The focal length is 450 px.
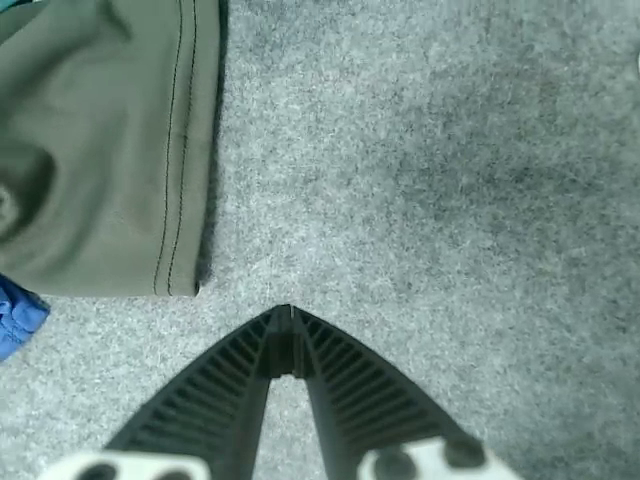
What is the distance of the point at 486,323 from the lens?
0.666ft

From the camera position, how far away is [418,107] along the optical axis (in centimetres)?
19.8

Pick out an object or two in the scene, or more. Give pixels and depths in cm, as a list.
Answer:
- olive-green shirt (101, 150): 20.8 cm

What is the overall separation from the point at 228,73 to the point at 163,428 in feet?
0.54

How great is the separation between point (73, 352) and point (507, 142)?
235mm

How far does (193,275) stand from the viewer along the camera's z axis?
205mm

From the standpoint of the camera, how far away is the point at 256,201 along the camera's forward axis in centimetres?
21.3

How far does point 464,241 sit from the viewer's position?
20.1cm

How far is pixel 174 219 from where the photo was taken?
0.678 feet

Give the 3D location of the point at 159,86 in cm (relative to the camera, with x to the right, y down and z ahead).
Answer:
(-7.0, -6.8, 20.0)

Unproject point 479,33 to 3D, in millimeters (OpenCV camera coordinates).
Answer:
(68, -87, 191)

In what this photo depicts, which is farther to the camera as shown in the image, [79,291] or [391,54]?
[79,291]

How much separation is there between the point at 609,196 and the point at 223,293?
0.18 meters

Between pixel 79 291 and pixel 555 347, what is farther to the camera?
pixel 79 291

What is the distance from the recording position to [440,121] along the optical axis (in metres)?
0.20

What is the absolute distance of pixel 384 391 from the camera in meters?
0.10

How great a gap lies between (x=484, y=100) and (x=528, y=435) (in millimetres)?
149

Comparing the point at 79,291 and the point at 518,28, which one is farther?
the point at 79,291
